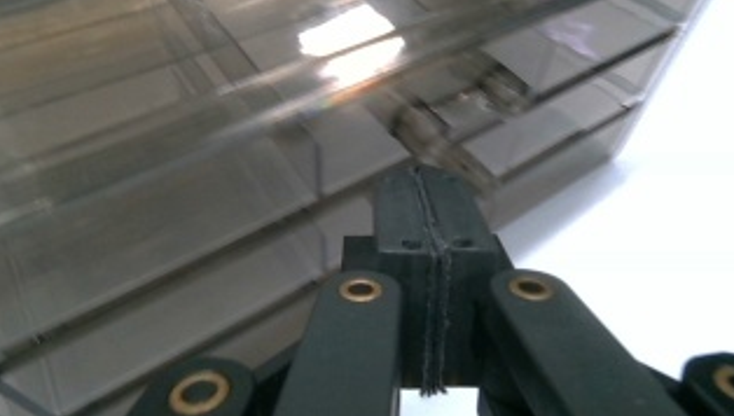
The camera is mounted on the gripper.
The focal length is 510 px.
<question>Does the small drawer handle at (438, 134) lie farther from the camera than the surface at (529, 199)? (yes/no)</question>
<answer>no</answer>
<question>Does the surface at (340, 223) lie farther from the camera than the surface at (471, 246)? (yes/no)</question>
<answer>yes</answer>
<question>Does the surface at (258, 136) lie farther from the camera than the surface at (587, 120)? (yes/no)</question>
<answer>no</answer>
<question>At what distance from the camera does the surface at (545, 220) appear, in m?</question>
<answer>~0.21 m</answer>
